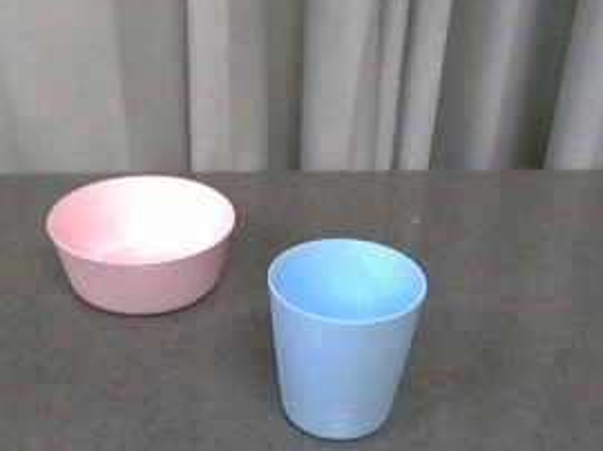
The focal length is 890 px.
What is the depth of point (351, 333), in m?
0.414
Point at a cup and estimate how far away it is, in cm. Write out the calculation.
Position in the image: (345, 295)
Endpoints: (347, 240), (347, 438)
Size in pixels = 438 - 240 = 198 px
True size ≈ 10.4 cm
Depth = focal length * true size / size in pixels = 890 * 10.4 / 198 = 46.7 cm
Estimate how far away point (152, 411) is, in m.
0.482
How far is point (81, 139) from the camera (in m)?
0.735
